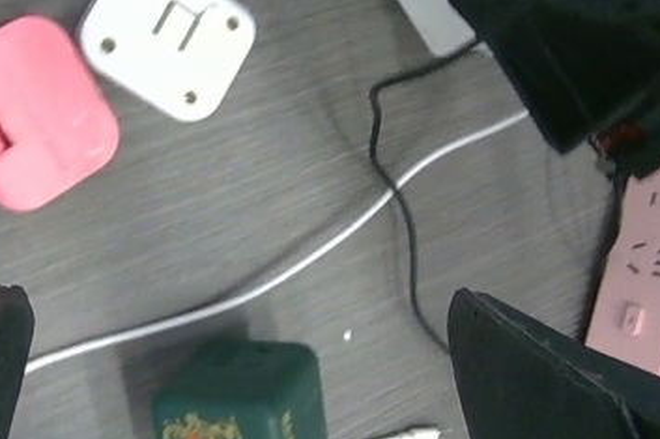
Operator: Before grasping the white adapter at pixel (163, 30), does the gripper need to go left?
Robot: yep
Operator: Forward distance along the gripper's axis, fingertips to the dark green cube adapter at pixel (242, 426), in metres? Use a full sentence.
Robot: The approach-axis offset between the TCP and the dark green cube adapter at pixel (242, 426) is 0.036 m.
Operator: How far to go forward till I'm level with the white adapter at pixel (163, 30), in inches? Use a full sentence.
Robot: The approach-axis offset between the TCP and the white adapter at pixel (163, 30) is 6.5 in.
